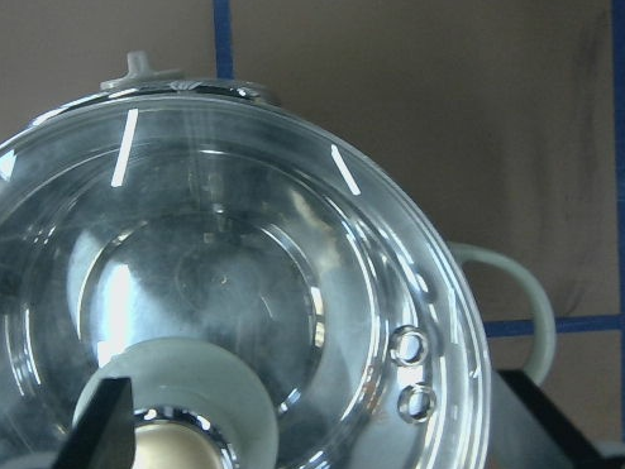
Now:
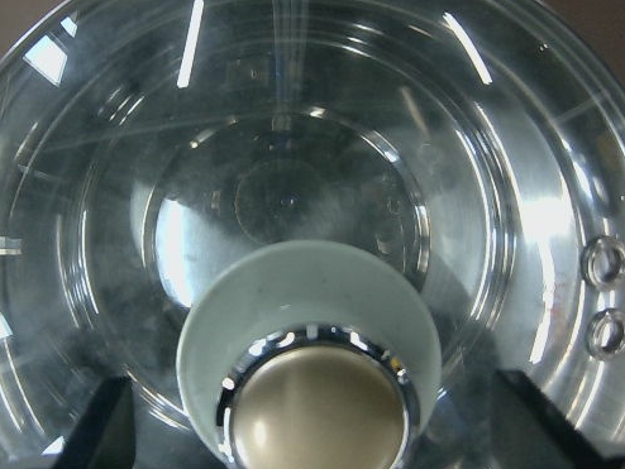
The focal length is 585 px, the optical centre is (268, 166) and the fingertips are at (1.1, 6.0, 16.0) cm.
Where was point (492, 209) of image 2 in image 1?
[375, 293]
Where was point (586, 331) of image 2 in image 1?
[397, 401]
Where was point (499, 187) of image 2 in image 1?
[379, 276]
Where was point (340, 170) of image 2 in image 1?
[246, 257]
